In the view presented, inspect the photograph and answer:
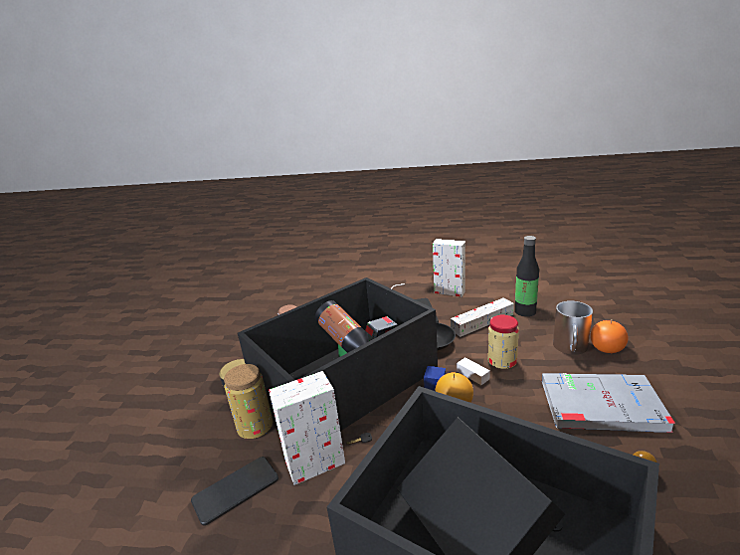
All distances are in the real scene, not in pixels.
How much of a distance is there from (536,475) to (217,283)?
4.219 feet

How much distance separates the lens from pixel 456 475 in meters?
0.71

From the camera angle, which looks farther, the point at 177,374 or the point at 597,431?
the point at 177,374

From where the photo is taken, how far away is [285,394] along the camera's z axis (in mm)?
798

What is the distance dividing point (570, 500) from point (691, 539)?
0.17 metres

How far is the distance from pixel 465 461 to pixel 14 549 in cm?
79.0

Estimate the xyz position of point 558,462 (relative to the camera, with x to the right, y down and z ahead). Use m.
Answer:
(0.316, 0.310, 0.762)

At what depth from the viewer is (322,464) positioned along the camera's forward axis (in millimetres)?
856

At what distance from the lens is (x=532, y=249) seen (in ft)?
4.00

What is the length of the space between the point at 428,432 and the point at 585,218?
56.99 inches

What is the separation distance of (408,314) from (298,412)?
0.42 metres

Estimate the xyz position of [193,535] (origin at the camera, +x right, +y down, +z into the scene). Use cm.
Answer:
(-30.3, 44.2, 77.1)

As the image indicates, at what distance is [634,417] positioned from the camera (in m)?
0.89

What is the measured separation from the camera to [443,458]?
74.3cm

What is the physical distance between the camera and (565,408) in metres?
0.93

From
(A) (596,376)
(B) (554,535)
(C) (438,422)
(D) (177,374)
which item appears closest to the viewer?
(B) (554,535)

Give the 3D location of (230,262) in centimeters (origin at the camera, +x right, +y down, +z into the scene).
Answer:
(-58.7, -6.4, 187.4)

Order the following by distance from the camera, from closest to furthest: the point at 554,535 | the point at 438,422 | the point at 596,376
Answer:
the point at 554,535
the point at 438,422
the point at 596,376

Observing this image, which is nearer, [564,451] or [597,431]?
[564,451]

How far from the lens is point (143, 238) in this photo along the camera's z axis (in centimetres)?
227.1

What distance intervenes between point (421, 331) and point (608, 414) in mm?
408

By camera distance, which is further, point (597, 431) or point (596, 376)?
point (596, 376)

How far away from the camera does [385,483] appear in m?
0.79
